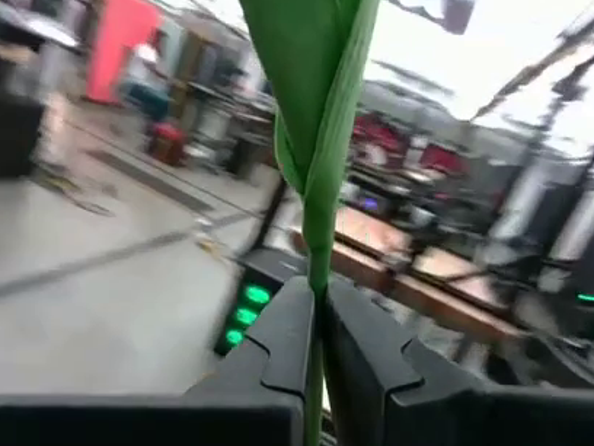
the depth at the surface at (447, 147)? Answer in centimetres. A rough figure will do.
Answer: 486 cm
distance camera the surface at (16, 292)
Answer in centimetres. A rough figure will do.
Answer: 207 cm
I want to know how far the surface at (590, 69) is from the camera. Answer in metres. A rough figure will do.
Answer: 1.99 m
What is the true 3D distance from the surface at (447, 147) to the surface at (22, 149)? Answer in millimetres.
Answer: 3833 mm
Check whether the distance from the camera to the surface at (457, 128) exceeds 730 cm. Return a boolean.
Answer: false
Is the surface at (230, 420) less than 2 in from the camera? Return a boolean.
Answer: true
